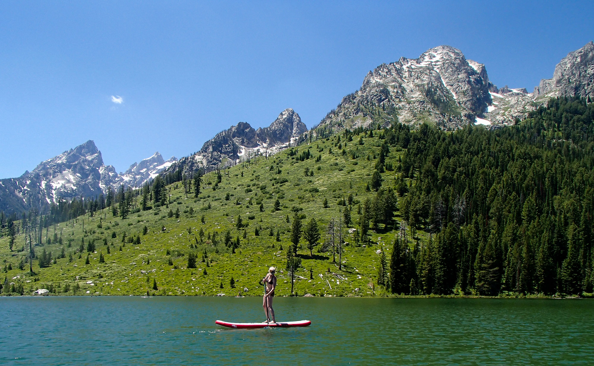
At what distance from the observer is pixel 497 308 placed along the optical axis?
59781mm

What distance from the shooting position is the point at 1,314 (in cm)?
4875

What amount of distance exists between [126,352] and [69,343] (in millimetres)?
7035

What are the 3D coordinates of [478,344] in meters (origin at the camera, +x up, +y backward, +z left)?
(-12.41, -27.95, -13.99)

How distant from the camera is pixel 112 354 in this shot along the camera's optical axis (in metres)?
23.7

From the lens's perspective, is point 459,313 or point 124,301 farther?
point 124,301

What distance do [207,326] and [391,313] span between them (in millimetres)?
25993

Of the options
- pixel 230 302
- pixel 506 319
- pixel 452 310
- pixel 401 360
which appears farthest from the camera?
pixel 230 302

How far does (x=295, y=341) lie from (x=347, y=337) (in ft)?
16.8

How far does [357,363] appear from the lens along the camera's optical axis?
2080 cm

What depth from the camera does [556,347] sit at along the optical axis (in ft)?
88.9

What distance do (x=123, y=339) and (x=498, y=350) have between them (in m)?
28.5

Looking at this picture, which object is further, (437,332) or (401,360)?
(437,332)

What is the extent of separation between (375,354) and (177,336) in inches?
651

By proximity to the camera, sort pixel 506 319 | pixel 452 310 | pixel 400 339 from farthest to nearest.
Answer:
1. pixel 452 310
2. pixel 506 319
3. pixel 400 339

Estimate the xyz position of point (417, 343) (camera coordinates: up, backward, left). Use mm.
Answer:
(-12143, -27453, -9093)

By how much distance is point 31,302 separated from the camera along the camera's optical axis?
71062 mm

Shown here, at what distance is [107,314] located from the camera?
47594 mm

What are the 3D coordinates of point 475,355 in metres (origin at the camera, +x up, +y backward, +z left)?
(-11.39, -23.98, -11.76)

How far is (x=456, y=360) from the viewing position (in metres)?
22.4

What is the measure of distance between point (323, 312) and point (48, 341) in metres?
31.7

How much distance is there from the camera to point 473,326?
38.1m
